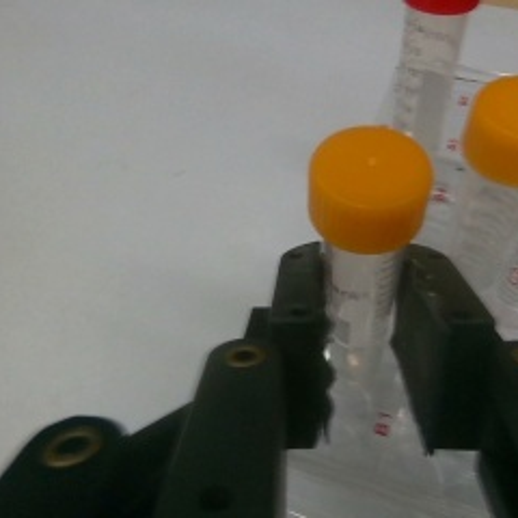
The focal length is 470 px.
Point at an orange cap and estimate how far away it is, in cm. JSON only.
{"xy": [370, 169], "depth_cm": 6.4}
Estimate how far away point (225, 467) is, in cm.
5.1
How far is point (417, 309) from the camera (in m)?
0.08
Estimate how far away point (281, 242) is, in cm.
22.0
